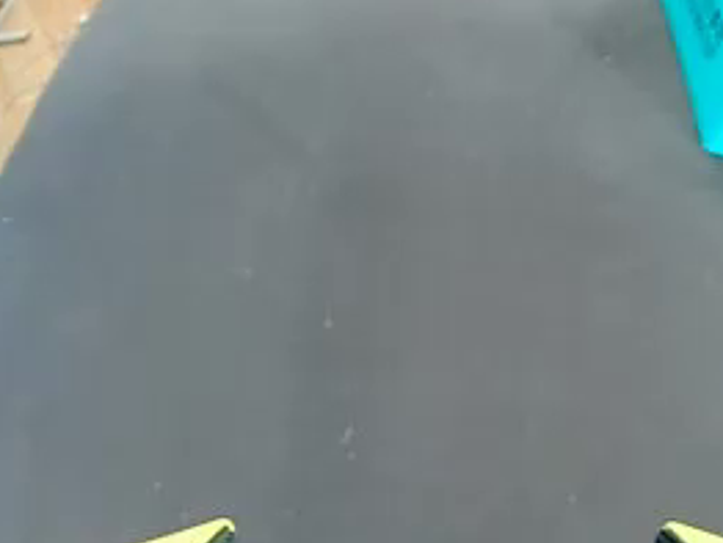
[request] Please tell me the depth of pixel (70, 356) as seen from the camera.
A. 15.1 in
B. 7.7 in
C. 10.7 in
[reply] A
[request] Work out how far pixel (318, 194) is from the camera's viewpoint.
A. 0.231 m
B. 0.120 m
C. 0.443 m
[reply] C
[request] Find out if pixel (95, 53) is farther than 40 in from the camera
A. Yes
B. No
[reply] B
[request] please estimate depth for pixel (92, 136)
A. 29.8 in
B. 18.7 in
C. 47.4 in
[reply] B
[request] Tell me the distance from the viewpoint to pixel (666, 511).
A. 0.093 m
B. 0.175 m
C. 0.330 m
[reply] C
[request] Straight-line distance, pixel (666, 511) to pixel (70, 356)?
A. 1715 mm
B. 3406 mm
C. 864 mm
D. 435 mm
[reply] D
